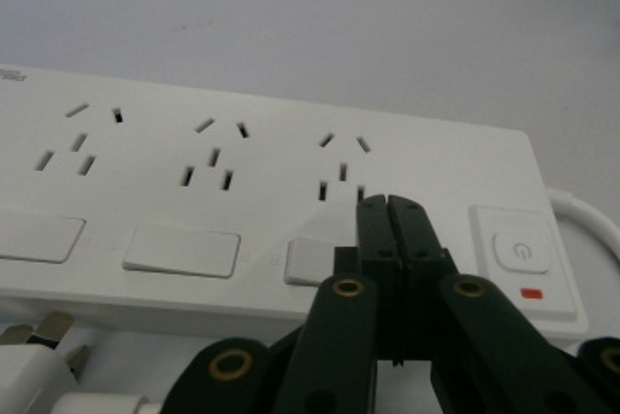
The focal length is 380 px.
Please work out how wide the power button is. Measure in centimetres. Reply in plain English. Just about 1.8 centimetres.
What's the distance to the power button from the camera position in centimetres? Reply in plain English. I'd say 11.9 centimetres.
